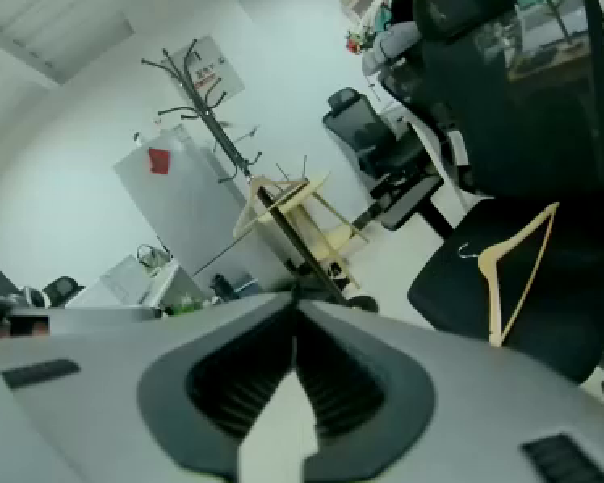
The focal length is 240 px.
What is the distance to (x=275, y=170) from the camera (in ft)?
6.181

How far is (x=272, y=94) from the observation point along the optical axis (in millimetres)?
1723

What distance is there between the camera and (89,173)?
1.654 metres

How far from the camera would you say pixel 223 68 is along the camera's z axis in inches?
61.23

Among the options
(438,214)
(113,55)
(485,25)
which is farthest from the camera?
(113,55)

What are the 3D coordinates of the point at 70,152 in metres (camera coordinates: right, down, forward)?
(-2.057, -0.639, 1.555)

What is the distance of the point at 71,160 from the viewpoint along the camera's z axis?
1579 millimetres

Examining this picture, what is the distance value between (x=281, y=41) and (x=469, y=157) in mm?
2055

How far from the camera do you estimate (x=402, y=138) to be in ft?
6.271

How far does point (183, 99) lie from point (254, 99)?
1.884ft

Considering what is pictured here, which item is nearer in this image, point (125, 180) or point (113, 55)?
point (125, 180)

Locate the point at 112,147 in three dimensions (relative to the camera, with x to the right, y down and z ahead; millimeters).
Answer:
(-1632, -703, 1651)

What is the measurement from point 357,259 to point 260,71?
1716 millimetres

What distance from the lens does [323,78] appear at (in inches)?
72.61

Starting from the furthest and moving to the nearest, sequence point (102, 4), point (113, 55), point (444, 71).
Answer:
point (113, 55)
point (102, 4)
point (444, 71)

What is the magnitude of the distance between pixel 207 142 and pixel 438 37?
1.715m

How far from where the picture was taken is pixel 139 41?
4.735ft

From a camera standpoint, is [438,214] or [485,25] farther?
[438,214]

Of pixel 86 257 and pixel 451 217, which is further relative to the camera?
pixel 86 257

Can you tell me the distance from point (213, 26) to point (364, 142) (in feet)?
5.447

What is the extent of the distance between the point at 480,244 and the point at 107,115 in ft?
8.538

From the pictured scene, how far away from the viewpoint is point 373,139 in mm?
1951

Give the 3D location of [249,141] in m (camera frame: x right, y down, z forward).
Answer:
(-0.418, -0.772, 1.773)
